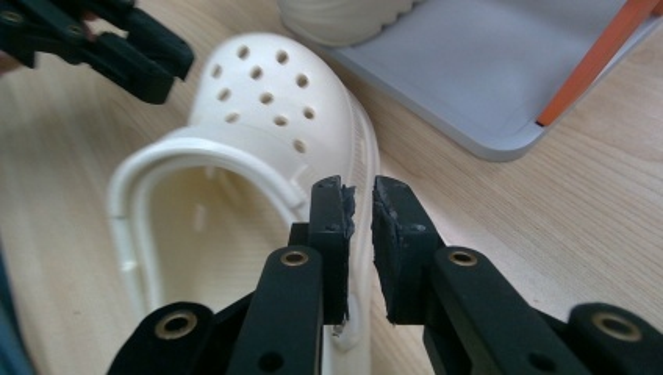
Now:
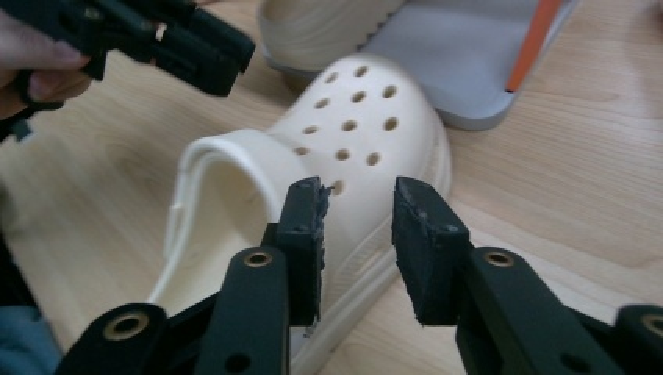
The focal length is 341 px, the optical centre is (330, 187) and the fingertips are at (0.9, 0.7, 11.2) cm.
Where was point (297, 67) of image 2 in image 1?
[307, 36]
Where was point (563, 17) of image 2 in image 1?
[634, 43]
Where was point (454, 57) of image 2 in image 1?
[486, 68]
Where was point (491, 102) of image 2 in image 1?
[515, 132]
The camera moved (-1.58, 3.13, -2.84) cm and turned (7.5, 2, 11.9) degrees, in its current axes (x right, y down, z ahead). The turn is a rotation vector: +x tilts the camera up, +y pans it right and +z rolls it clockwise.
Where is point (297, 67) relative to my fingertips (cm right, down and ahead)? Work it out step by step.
In image 1: (307, 36)
Lens distortion: small
Without the rotation = (307, 36) rotated by (-7.5, -2, -11.9) degrees = (271, 95)
Shift in y = 95 - 67 = 28 px
Pixels from centre = 95 - 187 = -92 px
Depth = (focal length · move down - pixels from centre · move ahead) / shift = (341 · 3.13 - (-92) · (-2.84)) / 28 = (1067.33 - 261.28) / 28 = 806.05 / 28 = 28.8 cm
Right of the camera = (x - centre x) · depth / focal length = (297 - 330) · 28.8 / 341 = -2.8 cm
Down from the camera = (y - centre y) · depth / focal length = (67 - 187) · 28.8 / 341 = -10.1 cm
Offset = (right, down, depth) - fingertips = (-2.8, -10.1, 28.8) - (0.9, 0.7, 11.2) = (-3.7, -10.8, 17.6) cm
Would closing now pinch that exact spot? no
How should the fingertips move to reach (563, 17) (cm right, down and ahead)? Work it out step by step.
In image 1: (634, 43)
Lens distortion: small
Without the rotation = (634, 43) rotated by (-7.5, -2, -11.9) degrees = (569, 43)
Shift in y = 43 - 17 = 26 px
Pixels from centre = 43 - 187 = -144 px
Depth = (focal length · move down - pixels from centre · move ahead) / shift = (341 · 3.13 - (-144) · (-2.84)) / 26 = (1067.33 - 408.96) / 26 = 658.37 / 26 = 25.3 cm
Right of the camera ≈ 17.4 cm
Down from the camera ≈ -12.7 cm
Offset = (right, down, depth) - fingertips = (17.4, -12.7, 25.3) - (0.9, 0.7, 11.2) = (16.5, -13.4, 14.1) cm
Would closing now pinch that exact spot? no
